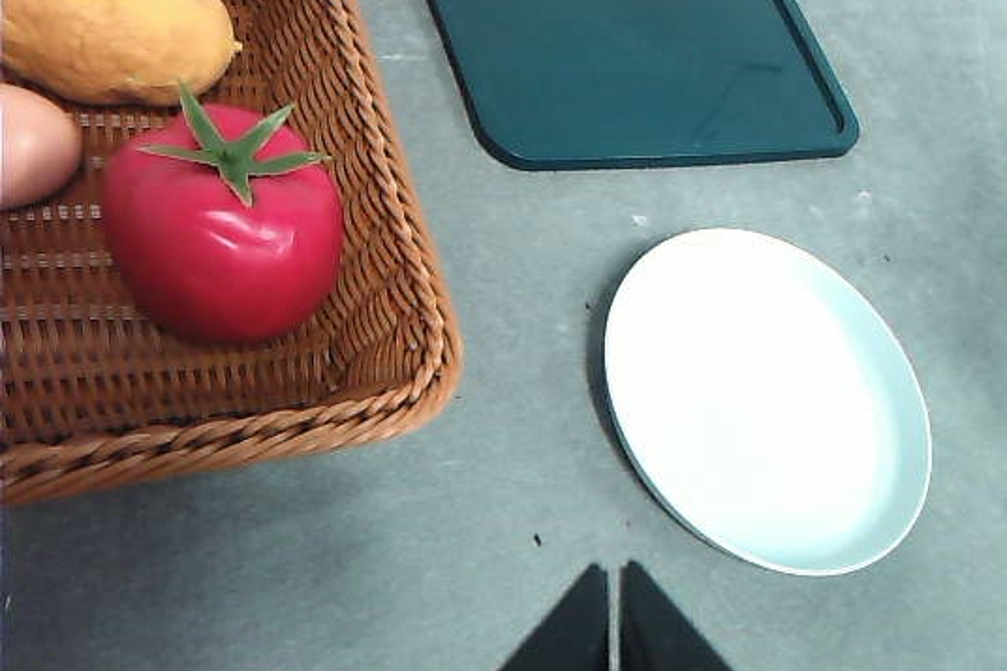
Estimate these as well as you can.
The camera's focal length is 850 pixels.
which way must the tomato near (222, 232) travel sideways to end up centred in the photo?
Right
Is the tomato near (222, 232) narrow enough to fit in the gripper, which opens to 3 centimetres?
No
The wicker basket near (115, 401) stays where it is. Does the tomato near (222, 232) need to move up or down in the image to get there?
Down
